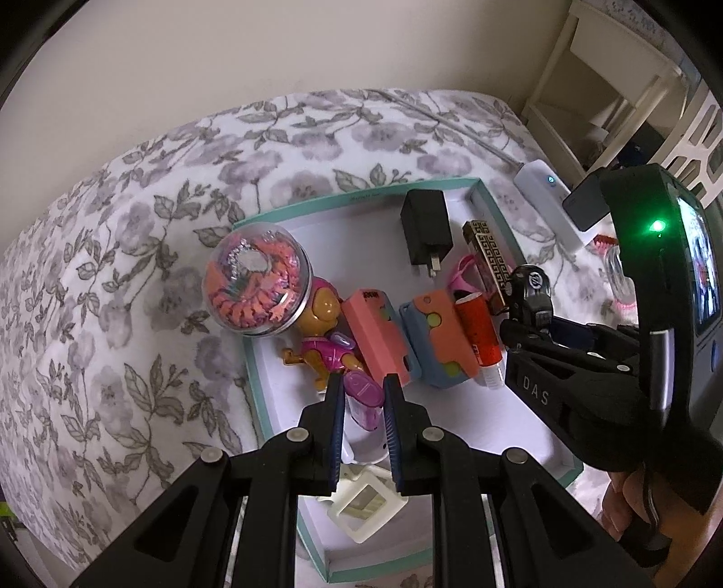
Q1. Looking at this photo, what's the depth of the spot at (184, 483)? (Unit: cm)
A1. 5.0 centimetres

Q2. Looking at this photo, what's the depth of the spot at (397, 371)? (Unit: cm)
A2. 16.9 centimetres

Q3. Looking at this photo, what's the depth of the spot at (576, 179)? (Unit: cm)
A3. 30.6 centimetres

